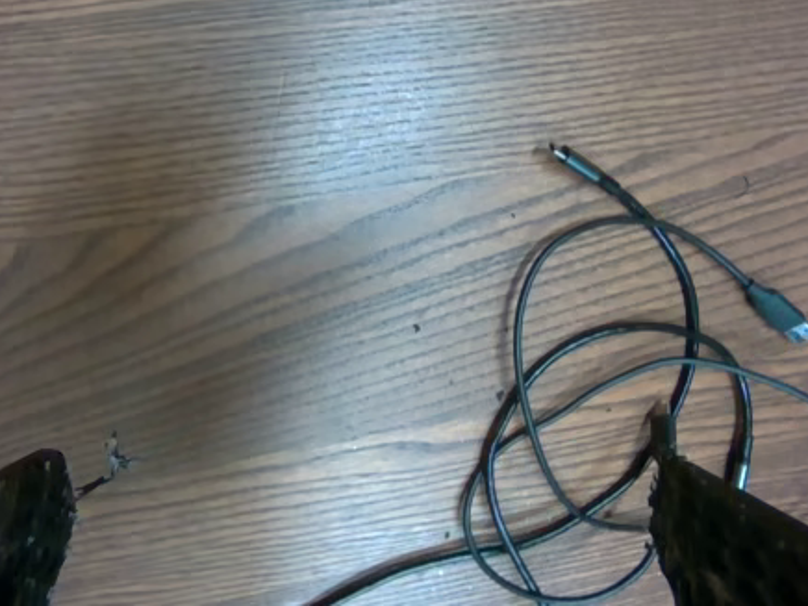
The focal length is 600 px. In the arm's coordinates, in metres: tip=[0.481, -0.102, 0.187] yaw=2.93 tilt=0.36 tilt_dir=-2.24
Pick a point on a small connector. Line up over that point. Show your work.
Small connector: at (773, 308)
Spot straight below the gripper: (302, 288)
Gap right in the image: about 0.245 m
Gap up in the image: about -0.014 m
Image right, in the arm's axes = (cos(yaw), sin(yaw)) = (cos(2.93), sin(2.93)) = (-0.978, 0.210)
Image up, in the arm's axes = (-sin(yaw), cos(yaw)) = (-0.210, -0.978)
Move = gap right * image right + gap up * image up = 0.245 * (-0.978, 0.210) + (-0.014) * (-0.210, -0.978) = (-0.237, 0.065) m
New position = tip + move = (0.481, -0.102) + (-0.237, 0.065) = (0.244, -0.037) m
Distance to move = sqrt((-0.237)^2 + 0.065^2) = 0.246 m
Lined up before moving (within 0.02 m)? 0.246 >= 0.02, so no
